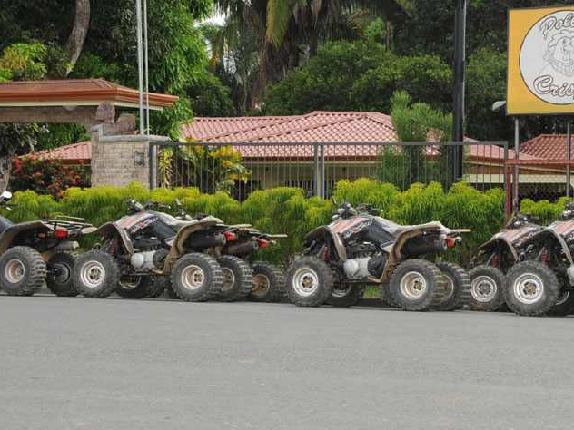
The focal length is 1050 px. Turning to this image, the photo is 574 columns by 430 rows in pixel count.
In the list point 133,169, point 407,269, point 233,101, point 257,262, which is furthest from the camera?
point 233,101

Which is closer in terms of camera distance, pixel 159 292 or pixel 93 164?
pixel 159 292

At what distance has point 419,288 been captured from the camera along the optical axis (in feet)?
41.1

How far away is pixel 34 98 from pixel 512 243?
34.1 feet

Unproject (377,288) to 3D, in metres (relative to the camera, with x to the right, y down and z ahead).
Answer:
(1.36, 1.10, 15.70)

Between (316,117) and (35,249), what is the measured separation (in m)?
19.8

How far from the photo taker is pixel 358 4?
145ft

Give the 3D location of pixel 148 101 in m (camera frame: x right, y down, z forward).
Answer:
(-2.70, -2.22, 20.62)

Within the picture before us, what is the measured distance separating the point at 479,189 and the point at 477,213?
8.30 feet

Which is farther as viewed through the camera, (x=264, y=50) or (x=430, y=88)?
(x=264, y=50)

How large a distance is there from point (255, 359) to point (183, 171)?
12850mm

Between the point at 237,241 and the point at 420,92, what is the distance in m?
23.6

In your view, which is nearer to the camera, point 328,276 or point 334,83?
point 328,276

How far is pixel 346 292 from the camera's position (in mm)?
13626

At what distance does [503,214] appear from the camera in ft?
48.5

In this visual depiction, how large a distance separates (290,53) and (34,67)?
24030mm

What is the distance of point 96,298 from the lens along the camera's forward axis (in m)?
14.3

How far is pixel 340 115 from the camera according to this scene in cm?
3393

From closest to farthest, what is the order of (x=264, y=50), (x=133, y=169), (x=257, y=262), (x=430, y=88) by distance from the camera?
1. (x=257, y=262)
2. (x=133, y=169)
3. (x=430, y=88)
4. (x=264, y=50)

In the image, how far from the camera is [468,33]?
40.5 metres

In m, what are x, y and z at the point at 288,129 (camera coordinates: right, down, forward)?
(0.05, -2.64, 32.25)

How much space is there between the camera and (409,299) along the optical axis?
12486 millimetres

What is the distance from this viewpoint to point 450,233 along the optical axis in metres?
13.1
